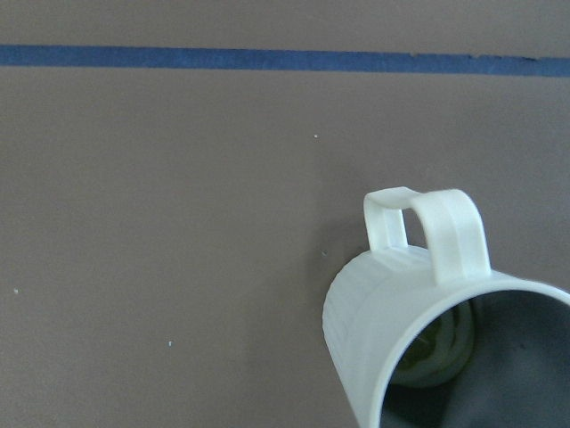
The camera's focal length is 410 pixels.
1. What's the distance to the spot at pixel [523, 219] from the camera position?
(A) 22.0 centimetres
(B) 37.0 centimetres
A
2. Which lies at the greater depth: the lemon at pixel [438, 350] or the spot at pixel [354, 343]?
(A) the lemon at pixel [438, 350]
(B) the spot at pixel [354, 343]
A
3. Need depth of the spot at pixel [355, 386] from the camera.
(A) 4.0 centimetres
(B) 31.4 centimetres
(C) 15.8 centimetres
(D) 7.9 centimetres
C
4. How far away from the viewer does the spot at pixel [555, 52] sit?
(A) 5.7 centimetres
(B) 2.9 centimetres
(C) 11.0 centimetres
(D) 21.4 centimetres
D
5. What's the depth of the spot at pixel [11, 238] in this frame?
(A) 20.0 centimetres
(B) 36.9 centimetres
A
6. Checking: how far is the spot at pixel [172, 61] from my camera right now?
(A) 9.8 centimetres
(B) 20.0 centimetres
B
7. Guess how far the spot at pixel [18, 330] is from the lens.
(A) 9.3 centimetres
(B) 44.5 centimetres
(C) 20.3 centimetres
C
